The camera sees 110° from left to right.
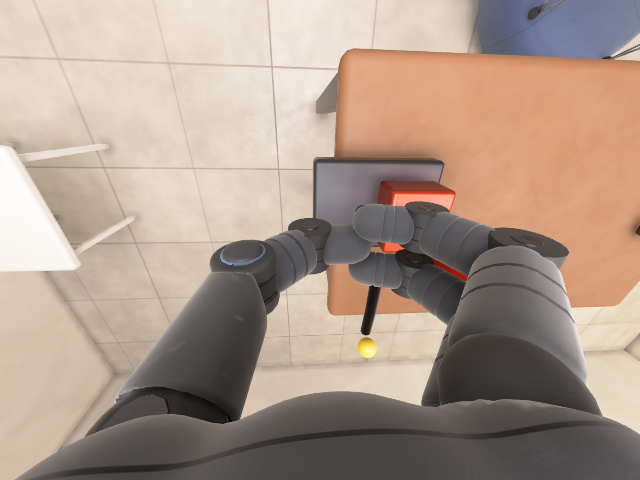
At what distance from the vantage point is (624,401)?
5.116 ft

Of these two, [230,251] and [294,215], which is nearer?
[230,251]

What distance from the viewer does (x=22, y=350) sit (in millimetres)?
1120

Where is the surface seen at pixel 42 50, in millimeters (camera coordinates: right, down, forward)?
(-981, -670, 796)

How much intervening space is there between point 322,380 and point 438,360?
6.051ft

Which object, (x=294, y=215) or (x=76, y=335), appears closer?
(x=294, y=215)

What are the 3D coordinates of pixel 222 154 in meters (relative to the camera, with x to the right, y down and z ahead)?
(-0.430, -0.377, 0.994)

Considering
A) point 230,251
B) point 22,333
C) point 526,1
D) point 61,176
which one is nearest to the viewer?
point 230,251

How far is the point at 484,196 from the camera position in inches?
12.72

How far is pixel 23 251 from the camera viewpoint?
0.726 m

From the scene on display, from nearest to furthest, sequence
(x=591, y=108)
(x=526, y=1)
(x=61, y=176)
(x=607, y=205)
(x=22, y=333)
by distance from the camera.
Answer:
(x=591, y=108) → (x=607, y=205) → (x=526, y=1) → (x=61, y=176) → (x=22, y=333)

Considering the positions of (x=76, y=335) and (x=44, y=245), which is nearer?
(x=44, y=245)

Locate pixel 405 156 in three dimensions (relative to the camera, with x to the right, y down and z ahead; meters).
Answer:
(0.110, -0.107, 0.290)

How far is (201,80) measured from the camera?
0.865m

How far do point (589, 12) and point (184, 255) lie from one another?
182.0cm

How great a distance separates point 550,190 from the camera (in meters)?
0.325

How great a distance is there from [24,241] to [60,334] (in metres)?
0.970

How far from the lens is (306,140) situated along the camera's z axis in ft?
3.243

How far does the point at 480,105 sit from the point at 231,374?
1.169 feet

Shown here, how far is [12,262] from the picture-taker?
29.23 inches

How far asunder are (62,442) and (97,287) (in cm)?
91.9

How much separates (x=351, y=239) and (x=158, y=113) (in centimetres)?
115.0

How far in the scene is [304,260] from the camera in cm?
10.9
